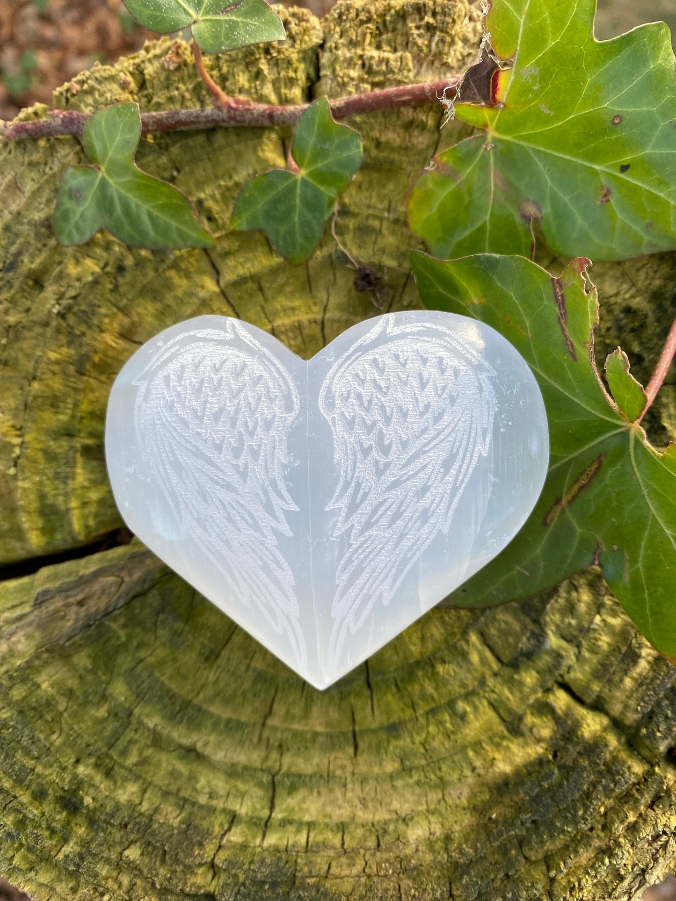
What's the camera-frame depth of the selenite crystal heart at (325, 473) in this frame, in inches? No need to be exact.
5 in

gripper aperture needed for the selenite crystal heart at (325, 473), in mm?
74 mm

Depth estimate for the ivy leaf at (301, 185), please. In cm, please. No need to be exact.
13 cm

